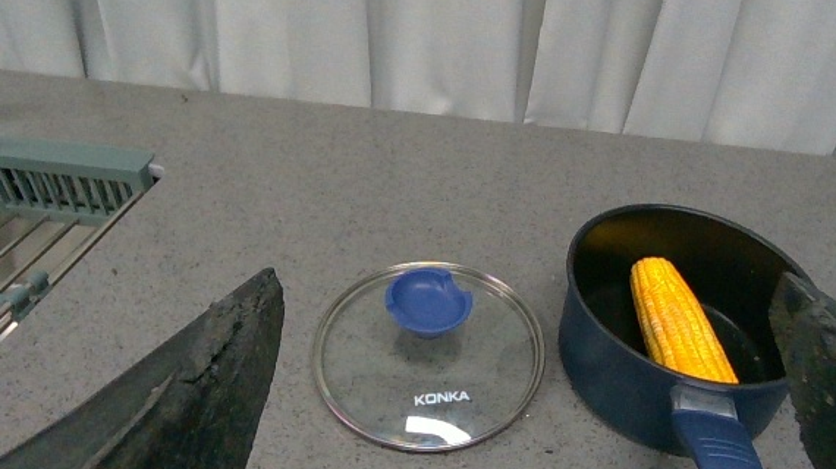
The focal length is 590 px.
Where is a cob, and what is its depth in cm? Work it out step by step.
Pixel: (682, 343)
Edges: (645, 343), (703, 314)
Span in pixels = sqrt((703 - 645)^2 + (343 - 314)^2) = 65 px
Physical span ≈ 4.5 cm
Depth = focal length * physical span / span in pixels = 590 * 4.5 / 65 = 40.8 cm
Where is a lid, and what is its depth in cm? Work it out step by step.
Pixel: (429, 353)
Edges: (313, 356), (543, 356)
Span in pixels = 543 - 313 = 230 px
Physical span ≈ 16.5 cm
Depth = focal length * physical span / span in pixels = 590 * 16.5 / 230 = 42.3 cm
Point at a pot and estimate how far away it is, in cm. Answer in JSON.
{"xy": [676, 412], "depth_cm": 31.5}
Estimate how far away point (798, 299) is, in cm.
9.1
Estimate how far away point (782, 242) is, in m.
0.576
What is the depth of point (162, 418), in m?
0.066
